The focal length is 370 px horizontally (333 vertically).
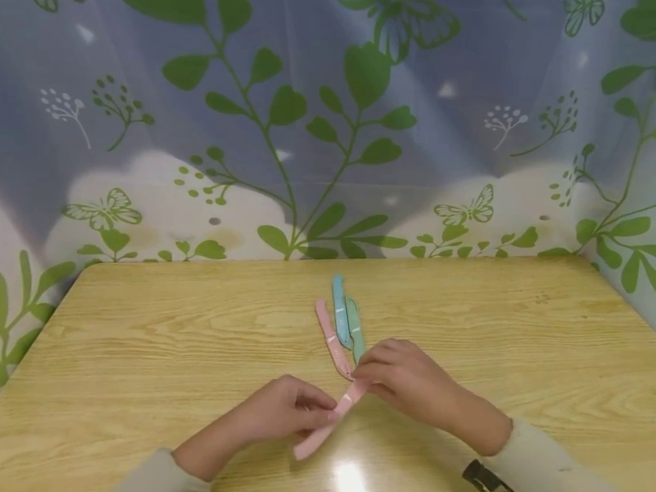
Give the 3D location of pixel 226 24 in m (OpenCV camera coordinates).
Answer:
(-0.113, -0.275, 0.421)

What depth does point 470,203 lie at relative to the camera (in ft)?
2.012

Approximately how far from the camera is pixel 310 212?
632 millimetres

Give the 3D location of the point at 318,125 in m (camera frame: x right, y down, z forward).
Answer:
(-0.013, -0.184, 0.507)

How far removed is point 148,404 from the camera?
50.4cm

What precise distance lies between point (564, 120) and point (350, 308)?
1.478 ft

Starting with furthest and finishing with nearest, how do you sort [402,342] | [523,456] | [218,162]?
[218,162] > [402,342] > [523,456]

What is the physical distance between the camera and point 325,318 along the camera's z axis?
61.1cm

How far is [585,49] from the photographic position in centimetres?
44.8

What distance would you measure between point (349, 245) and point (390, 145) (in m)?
0.250

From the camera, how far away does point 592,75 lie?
487 millimetres

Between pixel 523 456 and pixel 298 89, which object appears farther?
pixel 298 89

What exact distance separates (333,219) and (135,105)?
1.098 ft

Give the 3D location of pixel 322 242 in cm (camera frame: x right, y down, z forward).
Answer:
(-1.0, -0.7, 69.0)

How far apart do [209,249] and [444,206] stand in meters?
0.432

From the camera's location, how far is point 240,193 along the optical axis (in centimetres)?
59.5

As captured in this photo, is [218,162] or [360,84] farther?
[218,162]

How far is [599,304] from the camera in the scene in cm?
64.5

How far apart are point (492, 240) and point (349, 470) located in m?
0.501

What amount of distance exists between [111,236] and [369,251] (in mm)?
464

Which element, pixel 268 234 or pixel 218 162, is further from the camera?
pixel 268 234

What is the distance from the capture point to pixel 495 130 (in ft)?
1.704

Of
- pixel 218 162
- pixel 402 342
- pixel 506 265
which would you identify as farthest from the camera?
pixel 506 265
